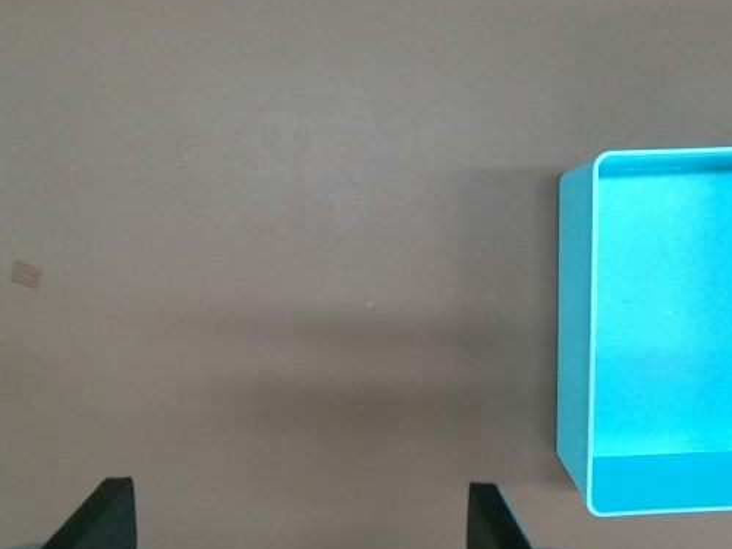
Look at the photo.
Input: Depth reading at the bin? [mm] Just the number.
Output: 532
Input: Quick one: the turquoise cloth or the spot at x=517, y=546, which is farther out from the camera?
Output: not visible
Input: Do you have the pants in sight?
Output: nope
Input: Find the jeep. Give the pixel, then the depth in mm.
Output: not in view
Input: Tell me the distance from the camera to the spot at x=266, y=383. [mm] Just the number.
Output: 588
